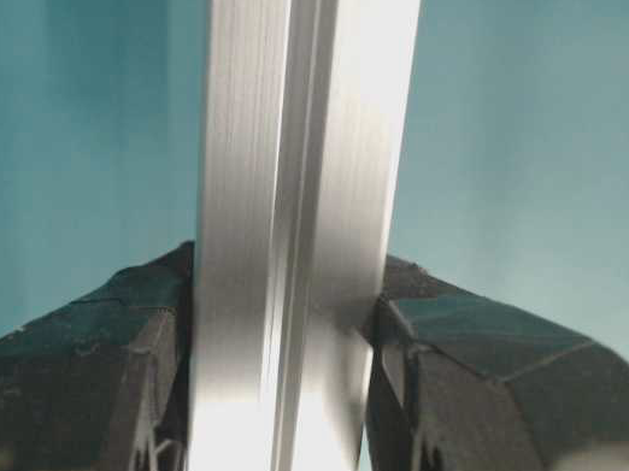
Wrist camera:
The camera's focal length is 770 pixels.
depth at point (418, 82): 31.7 centimetres.
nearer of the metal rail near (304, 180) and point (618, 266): The metal rail near (304, 180).
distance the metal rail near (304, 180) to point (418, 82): 21.1 centimetres.
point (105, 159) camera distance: 31.5 centimetres.
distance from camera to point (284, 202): 12.0 centimetres.
